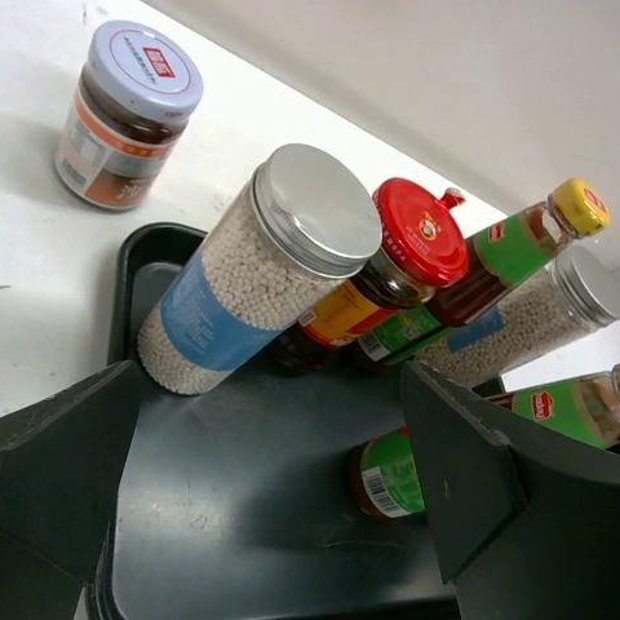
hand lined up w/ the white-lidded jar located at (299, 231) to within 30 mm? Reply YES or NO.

YES

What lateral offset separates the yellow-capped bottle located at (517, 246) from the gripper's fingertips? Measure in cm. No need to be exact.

14 cm to the right or so.

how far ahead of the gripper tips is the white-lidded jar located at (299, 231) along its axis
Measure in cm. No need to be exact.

It's 6 cm.

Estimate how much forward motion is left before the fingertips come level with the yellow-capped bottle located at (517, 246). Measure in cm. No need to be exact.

Approx. 13 cm.

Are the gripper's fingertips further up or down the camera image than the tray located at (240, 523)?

In the camera image, the gripper's fingertips appear further up.

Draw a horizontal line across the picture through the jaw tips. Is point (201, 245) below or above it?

Point (201, 245) appears above the jaw tips in the picture.

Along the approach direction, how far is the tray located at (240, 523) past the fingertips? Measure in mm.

About 6 mm, forward only.

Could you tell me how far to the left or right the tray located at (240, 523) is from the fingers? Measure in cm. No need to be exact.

Roughly 2 cm to the left for the tray located at (240, 523).

